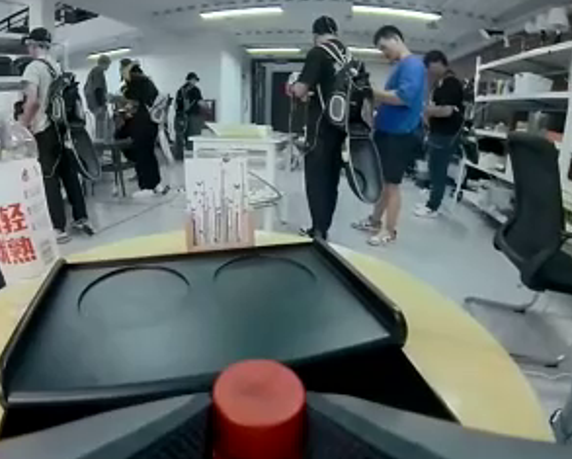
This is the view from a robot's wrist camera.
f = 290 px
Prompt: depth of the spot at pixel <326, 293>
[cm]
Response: 22.1

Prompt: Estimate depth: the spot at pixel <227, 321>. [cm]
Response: 18.3

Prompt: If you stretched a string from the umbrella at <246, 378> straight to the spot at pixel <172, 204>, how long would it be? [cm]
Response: Not in view.

